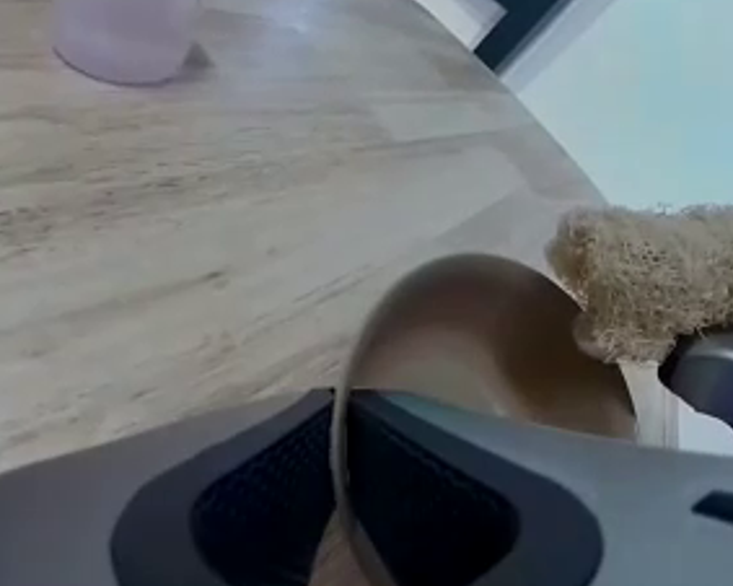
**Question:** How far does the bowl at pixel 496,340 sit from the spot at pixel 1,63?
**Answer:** About 24.5 centimeters apart.

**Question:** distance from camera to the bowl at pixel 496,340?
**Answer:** The camera is 14.6 centimeters from the bowl at pixel 496,340.

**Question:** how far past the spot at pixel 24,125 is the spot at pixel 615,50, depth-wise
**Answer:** The spot at pixel 615,50 is farther by 62.3 centimeters.

